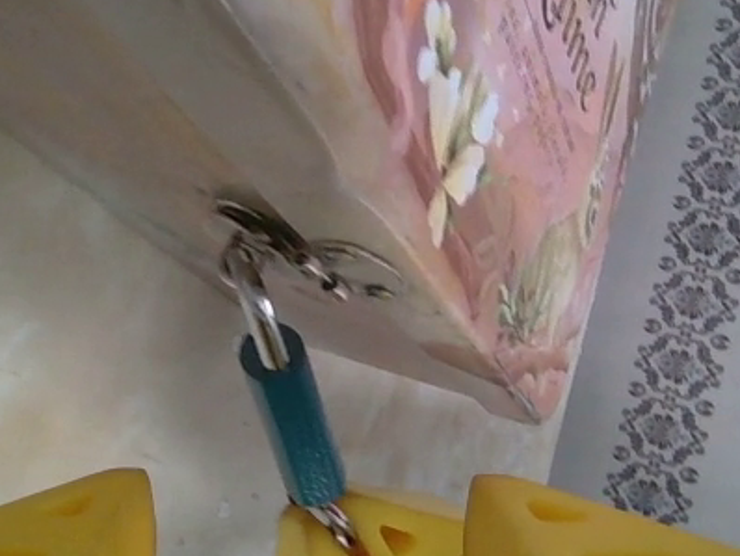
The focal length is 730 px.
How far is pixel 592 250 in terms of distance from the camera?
0.212 m

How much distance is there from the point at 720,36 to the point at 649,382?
0.337m

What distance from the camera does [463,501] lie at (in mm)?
446

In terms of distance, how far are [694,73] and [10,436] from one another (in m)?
0.727

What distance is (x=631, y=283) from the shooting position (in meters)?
0.710

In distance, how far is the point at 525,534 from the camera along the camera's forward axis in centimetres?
7.6

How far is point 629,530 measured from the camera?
0.078 meters

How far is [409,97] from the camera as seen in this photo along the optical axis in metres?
0.100

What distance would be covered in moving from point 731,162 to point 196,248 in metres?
0.658

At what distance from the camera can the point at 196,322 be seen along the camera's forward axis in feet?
0.657

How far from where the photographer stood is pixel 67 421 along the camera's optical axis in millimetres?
167

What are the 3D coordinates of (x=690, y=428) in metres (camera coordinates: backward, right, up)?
(-0.670, 0.279, -0.131)

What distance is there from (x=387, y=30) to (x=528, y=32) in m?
0.055

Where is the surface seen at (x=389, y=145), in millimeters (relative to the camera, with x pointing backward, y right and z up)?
(-98, 2, 18)

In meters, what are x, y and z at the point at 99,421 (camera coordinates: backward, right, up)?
(-0.176, -0.066, -0.035)

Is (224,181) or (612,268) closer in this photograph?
(224,181)

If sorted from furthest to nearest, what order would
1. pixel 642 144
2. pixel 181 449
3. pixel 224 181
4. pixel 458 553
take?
pixel 642 144 → pixel 181 449 → pixel 458 553 → pixel 224 181

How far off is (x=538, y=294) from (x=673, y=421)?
0.565 meters

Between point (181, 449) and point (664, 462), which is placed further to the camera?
point (664, 462)

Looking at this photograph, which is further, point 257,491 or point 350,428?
point 350,428

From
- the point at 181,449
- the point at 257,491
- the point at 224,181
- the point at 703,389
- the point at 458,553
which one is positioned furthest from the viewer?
the point at 703,389

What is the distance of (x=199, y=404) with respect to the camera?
0.209 metres
